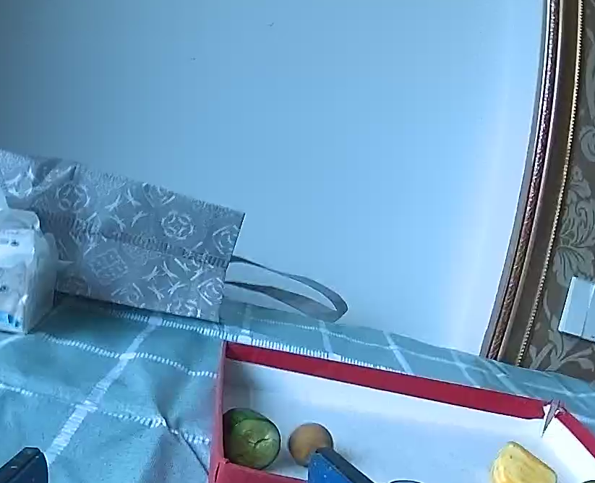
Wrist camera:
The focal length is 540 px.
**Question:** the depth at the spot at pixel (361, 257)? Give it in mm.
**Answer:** 861 mm

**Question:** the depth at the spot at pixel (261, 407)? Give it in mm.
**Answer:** 372 mm

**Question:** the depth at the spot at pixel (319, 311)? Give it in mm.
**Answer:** 708 mm

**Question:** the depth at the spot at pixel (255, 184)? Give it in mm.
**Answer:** 839 mm

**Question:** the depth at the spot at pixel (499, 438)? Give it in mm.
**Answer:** 422 mm

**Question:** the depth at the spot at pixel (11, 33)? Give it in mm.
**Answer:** 779 mm

